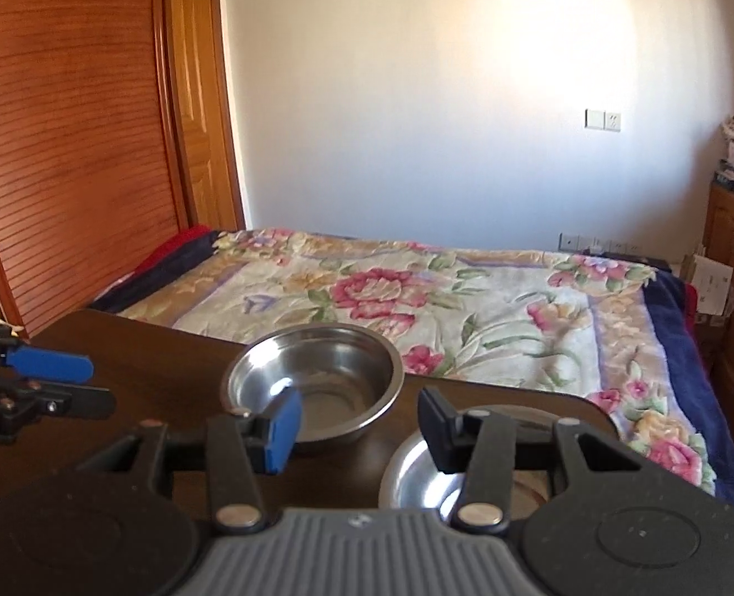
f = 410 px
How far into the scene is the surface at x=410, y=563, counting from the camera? Roughly 4.4 centimeters from the viewpoint.
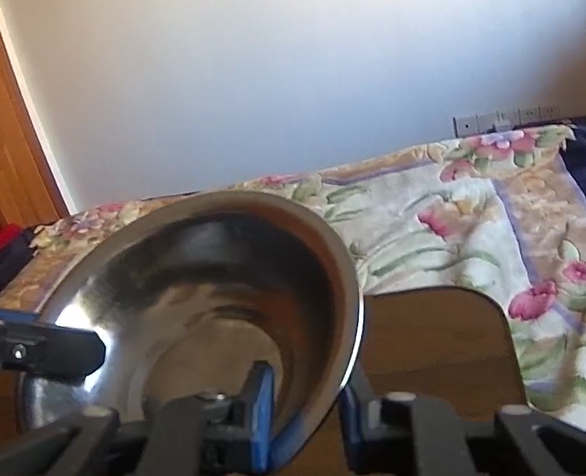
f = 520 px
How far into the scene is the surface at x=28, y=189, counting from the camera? Roughly 215.5 centimeters from the viewpoint.
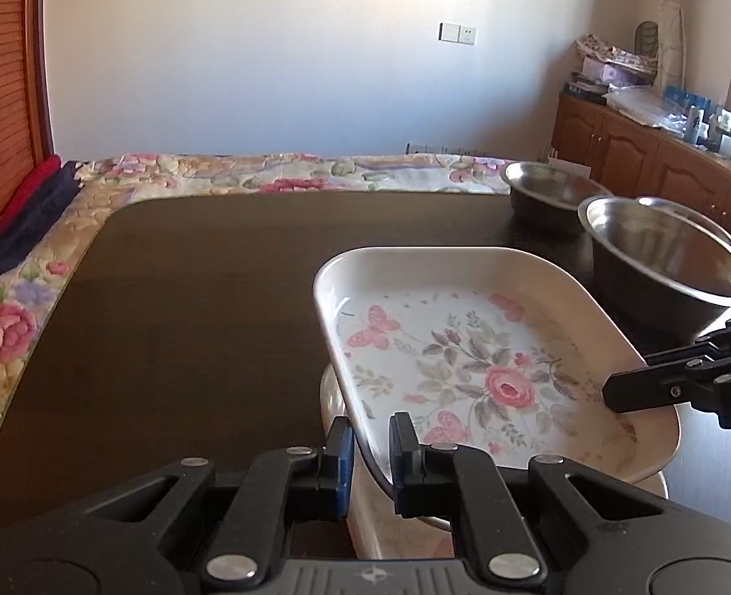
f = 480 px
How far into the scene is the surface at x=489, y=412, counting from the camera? Roughly 18.5 centimeters from the viewpoint.
